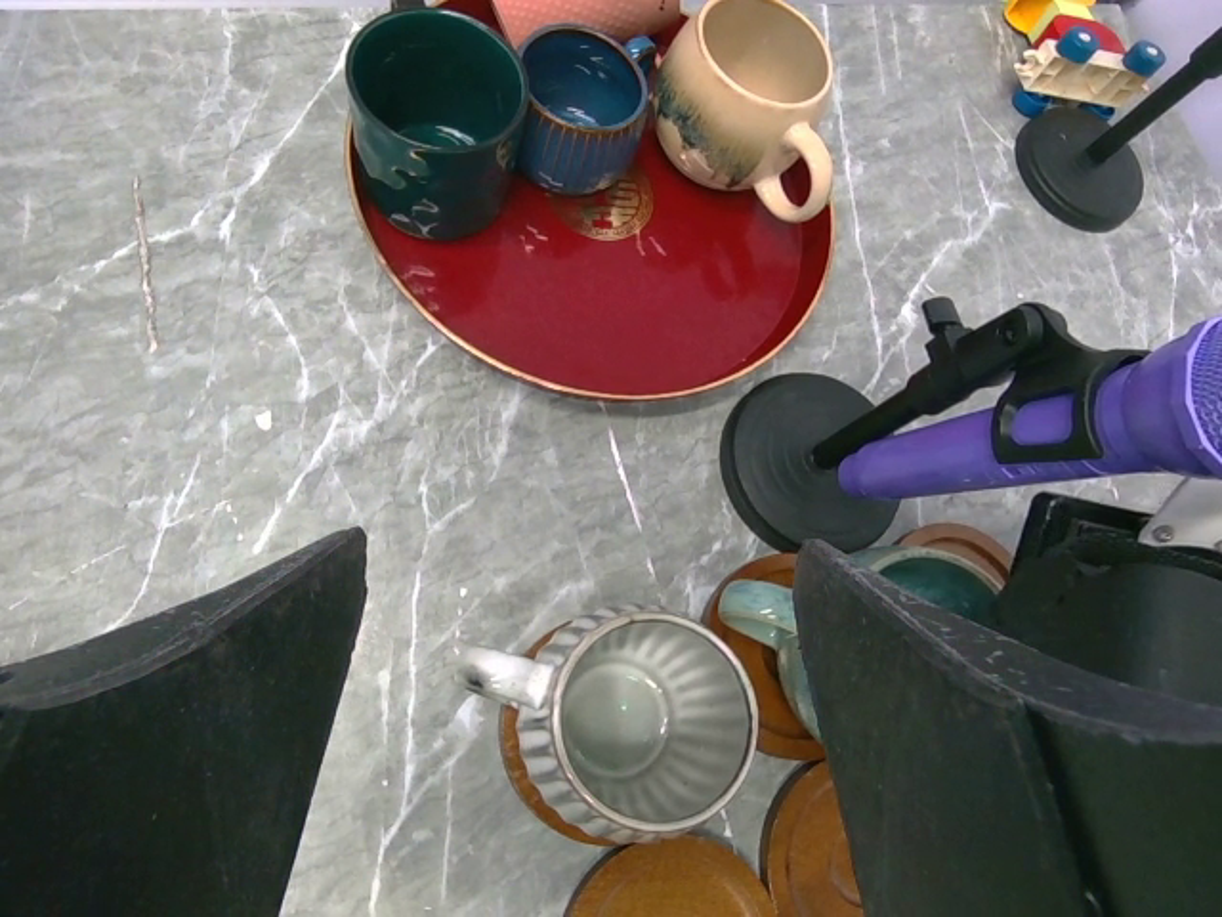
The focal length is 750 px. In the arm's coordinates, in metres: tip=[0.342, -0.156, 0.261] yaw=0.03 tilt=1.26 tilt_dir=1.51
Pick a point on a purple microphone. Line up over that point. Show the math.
Purple microphone: at (1156, 411)
Where the gripper would land: (487, 651)
Offset right in the image ~ 0.173 m
Offset up in the image ~ 0.057 m
Image right, in the arm's axes = (cos(yaw), sin(yaw)) = (cos(0.03), sin(0.03)) = (1.000, 0.030)
Image up, in the arm's axes = (-sin(yaw), cos(yaw)) = (-0.030, 1.000)
Move = offset right * image right + offset up * image up = 0.173 * (1.000, 0.030) + 0.057 * (-0.030, 1.000) = (0.171, 0.062) m
New position = tip + move = (0.342, -0.156) + (0.171, 0.062) = (0.513, -0.094) m
Length of the move = sqrt(0.171**2 + 0.062**2) = 0.182 m
Lined up already (within 0.02 m)? 0.182 >= 0.02, so no
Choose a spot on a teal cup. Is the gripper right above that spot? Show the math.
Teal cup: at (434, 77)
Where the gripper would land: (487, 651)
Offset right in the image ~ -0.050 m
Offset up in the image ~ 0.305 m
Image right, in the arm's axes = (cos(yaw), sin(yaw)) = (cos(0.03), sin(0.03)) = (1.000, 0.030)
Image up, in the arm's axes = (-sin(yaw), cos(yaw)) = (-0.030, 1.000)
Move = offset right * image right + offset up * image up = -0.050 * (1.000, 0.030) + 0.305 * (-0.030, 1.000) = (-0.059, 0.303) m
New position = tip + move = (0.342, -0.156) + (-0.059, 0.303) = (0.283, 0.147) m
Length of the move = sqrt((-0.059)**2 + 0.303**2) = 0.309 m
Lined up (within 0.02 m)? 0.309 >= 0.02, so no
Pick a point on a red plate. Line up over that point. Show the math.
Red plate: at (659, 285)
Where the gripper would land: (487, 651)
Offset right in the image ~ 0.096 m
Offset up in the image ~ 0.232 m
Image right, in the arm's axes = (cos(yaw), sin(yaw)) = (cos(0.03), sin(0.03)) = (1.000, 0.030)
Image up, in the arm's axes = (-sin(yaw), cos(yaw)) = (-0.030, 1.000)
Move = offset right * image right + offset up * image up = 0.096 * (1.000, 0.030) + 0.232 * (-0.030, 1.000) = (0.089, 0.235) m
New position = tip + move = (0.342, -0.156) + (0.089, 0.235) = (0.431, 0.079) m
Length of the move = sqrt(0.089**2 + 0.235**2) = 0.251 m
Lined up already (within 0.02 m)? 0.251 >= 0.02, so no
